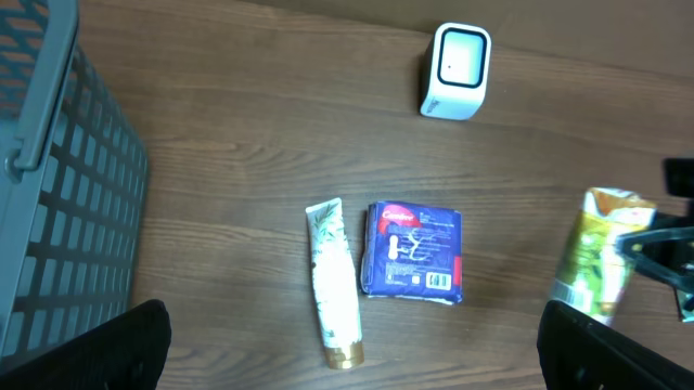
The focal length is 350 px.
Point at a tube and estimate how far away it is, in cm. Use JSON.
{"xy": [333, 272], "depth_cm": 44.6}
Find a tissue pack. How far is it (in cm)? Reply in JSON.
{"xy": [413, 252], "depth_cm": 45.9}
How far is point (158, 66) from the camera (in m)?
0.53
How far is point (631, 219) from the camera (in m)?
0.33
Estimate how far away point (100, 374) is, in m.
0.07
